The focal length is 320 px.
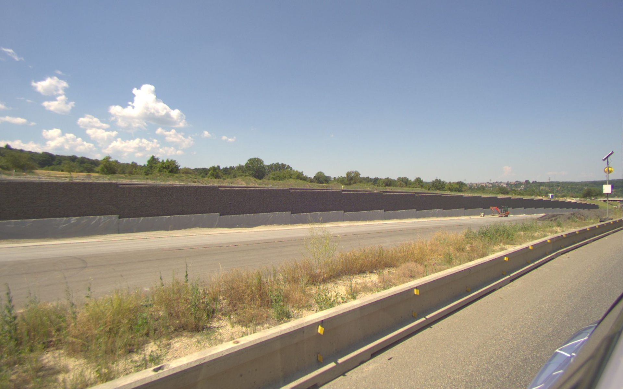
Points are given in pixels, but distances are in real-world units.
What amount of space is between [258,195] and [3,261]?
25.6 m

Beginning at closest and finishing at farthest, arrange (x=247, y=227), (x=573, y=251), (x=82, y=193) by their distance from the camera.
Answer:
(x=573, y=251) < (x=82, y=193) < (x=247, y=227)

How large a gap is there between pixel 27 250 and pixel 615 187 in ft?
108

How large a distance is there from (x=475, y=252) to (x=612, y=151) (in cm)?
1118

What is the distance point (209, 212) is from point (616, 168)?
33.1 metres

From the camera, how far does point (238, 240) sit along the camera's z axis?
24683 mm

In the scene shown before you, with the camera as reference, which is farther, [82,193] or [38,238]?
[82,193]

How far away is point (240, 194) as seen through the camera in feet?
126

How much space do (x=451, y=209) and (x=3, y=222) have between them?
232 ft

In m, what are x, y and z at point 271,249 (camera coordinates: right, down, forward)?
(-2.29, 3.58, 20.54)

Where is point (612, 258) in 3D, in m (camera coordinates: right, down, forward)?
(7.29, 1.54, 7.68)

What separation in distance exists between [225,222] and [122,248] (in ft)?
53.9

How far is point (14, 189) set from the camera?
84.7 ft

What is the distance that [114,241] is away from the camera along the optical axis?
2418 cm

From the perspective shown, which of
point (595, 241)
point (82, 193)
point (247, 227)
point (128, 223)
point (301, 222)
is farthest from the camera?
point (301, 222)

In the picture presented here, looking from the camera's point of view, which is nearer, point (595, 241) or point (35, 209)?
point (595, 241)

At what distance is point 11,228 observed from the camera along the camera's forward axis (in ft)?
83.5

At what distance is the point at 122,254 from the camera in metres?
18.3

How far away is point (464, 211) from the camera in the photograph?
241 feet

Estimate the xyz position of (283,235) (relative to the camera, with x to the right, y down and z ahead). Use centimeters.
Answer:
(-215, 379, 2835)

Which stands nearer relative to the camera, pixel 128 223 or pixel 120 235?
pixel 120 235

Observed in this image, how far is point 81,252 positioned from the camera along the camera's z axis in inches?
760

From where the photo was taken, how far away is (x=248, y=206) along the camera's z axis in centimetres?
3897
